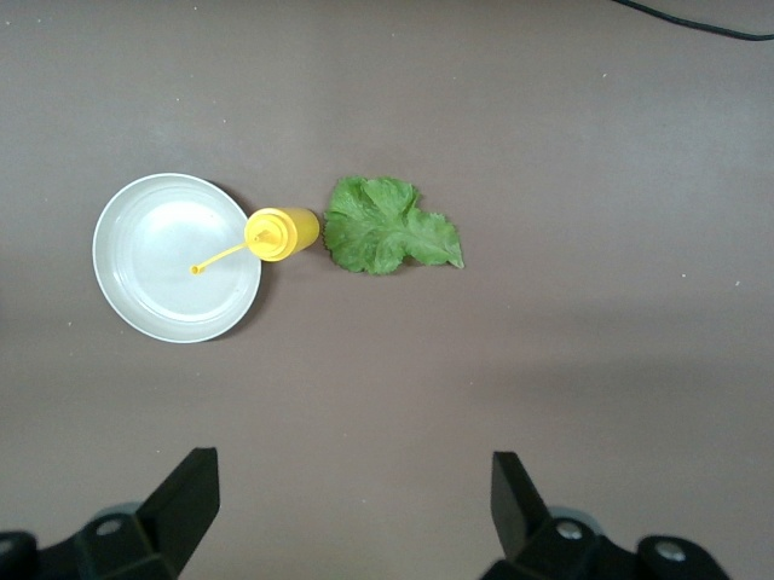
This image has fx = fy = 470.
### What left/right and up/down correction puts the leaf dead ahead of the jaws?
a: right by 0.1 centimeters, down by 9.1 centimeters
b: right by 0.1 centimeters, up by 9.1 centimeters
b

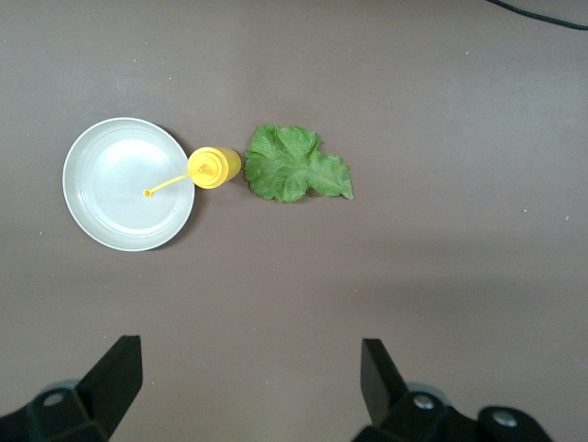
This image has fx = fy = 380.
### What left/right and up/down correction puts the leaf dead ahead of the jaws?
a: right by 2.2 centimeters, down by 8.0 centimeters
b: right by 2.2 centimeters, up by 8.0 centimeters
c: left by 2.2 centimeters, down by 8.0 centimeters
d: left by 2.2 centimeters, up by 8.0 centimeters
b

